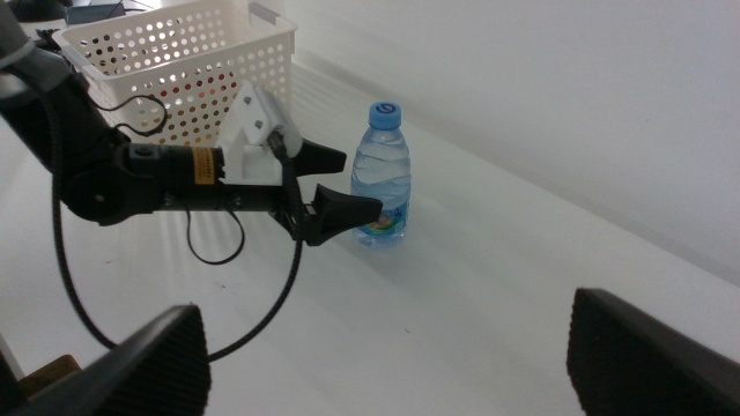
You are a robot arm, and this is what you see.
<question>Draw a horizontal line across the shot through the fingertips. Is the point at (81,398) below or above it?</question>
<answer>below</answer>
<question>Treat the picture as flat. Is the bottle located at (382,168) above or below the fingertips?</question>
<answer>above</answer>
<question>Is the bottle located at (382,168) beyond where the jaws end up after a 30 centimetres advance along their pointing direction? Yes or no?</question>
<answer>yes</answer>
